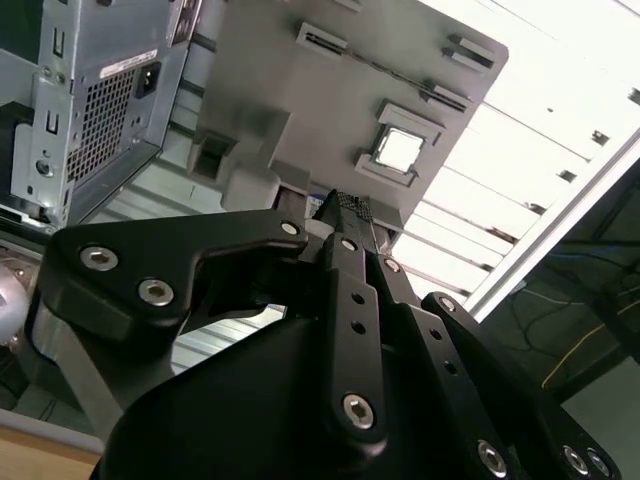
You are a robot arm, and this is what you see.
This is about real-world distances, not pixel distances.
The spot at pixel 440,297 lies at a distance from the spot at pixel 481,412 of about 5.2 centimeters.
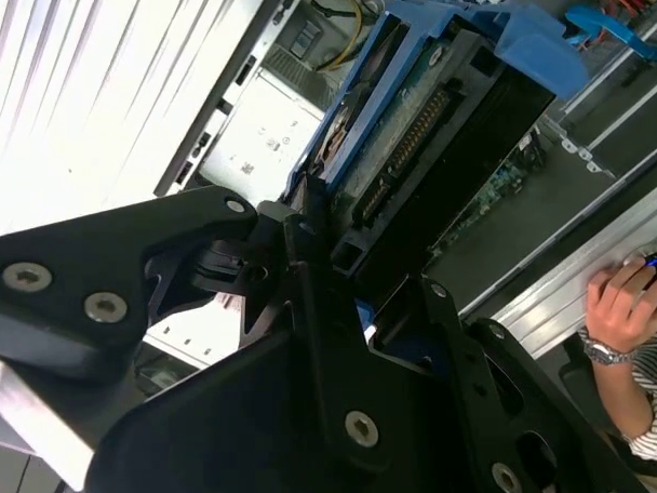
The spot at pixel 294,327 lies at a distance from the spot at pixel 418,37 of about 9.7 centimeters.
